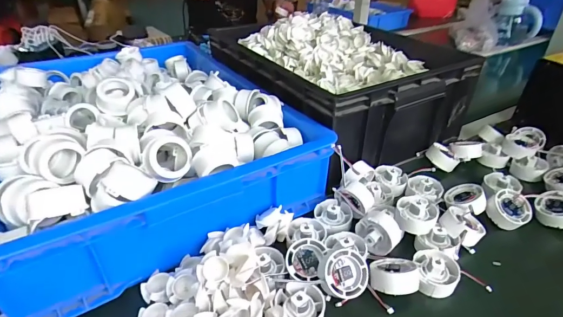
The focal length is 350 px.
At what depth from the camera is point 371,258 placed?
1.442 feet

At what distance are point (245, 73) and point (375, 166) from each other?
34.1 cm

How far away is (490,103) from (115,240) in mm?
1434

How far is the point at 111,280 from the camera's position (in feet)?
1.269

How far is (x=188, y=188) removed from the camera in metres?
0.389

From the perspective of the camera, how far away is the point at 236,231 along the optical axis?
1.427 feet

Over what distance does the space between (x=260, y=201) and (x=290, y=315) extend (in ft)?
0.502

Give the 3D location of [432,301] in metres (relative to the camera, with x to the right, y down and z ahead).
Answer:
(0.176, 0.166, 0.392)

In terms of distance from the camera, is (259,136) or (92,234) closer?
(92,234)

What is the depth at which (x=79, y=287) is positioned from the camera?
37.0cm

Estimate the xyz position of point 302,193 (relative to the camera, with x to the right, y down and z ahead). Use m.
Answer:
(0.031, 0.051, 0.502)

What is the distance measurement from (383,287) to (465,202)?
0.646 ft

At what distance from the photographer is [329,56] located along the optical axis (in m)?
0.685

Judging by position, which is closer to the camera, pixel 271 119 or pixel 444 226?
pixel 444 226

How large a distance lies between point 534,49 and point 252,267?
4.215ft

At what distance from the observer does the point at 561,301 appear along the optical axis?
0.386 meters

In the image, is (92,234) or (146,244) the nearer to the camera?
(92,234)

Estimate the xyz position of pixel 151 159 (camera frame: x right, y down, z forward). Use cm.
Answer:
(-14.5, 0.1, 39.2)

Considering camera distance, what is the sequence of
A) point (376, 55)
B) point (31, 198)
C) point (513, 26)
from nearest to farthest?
point (31, 198) < point (376, 55) < point (513, 26)

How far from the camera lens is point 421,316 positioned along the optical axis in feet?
1.234

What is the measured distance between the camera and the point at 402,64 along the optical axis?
2.286 feet

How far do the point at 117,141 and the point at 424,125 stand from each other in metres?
0.504

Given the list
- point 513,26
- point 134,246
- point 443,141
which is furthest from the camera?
point 513,26
